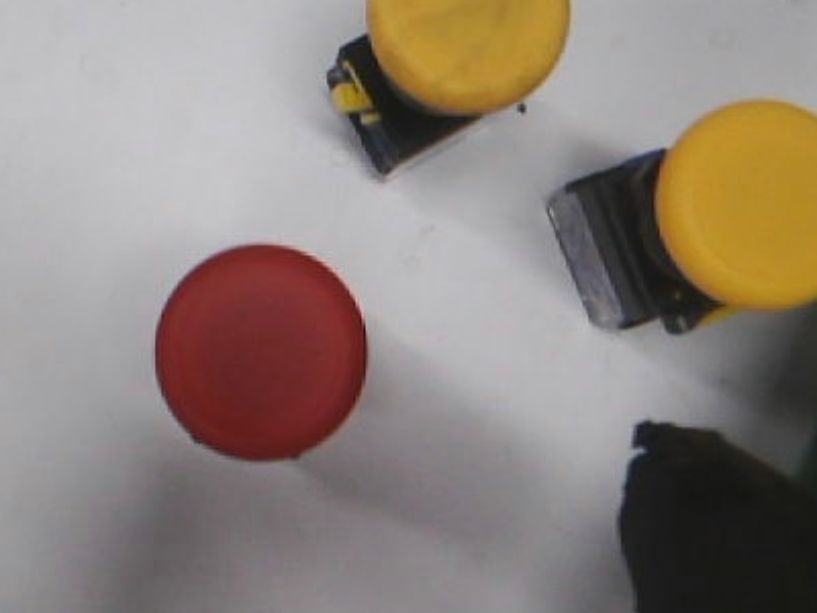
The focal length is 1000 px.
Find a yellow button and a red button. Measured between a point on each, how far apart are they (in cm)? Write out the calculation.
Yellow button: pixel (762, 191), depth ≈ 18.3 cm
Red button: pixel (264, 329), depth ≈ 17.8 cm
Offset in the image plane ≈ 9.4 cm
Depth offset = 18.3 - 17.8 = 0.5 cm
Total distance = sqrt(offset in the image plane^2 + depth offset^2) = sqrt(9.4^2 + 0.5^2) = 9.4 cm
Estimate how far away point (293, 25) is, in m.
0.261
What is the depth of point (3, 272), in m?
0.252
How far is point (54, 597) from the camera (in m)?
0.244
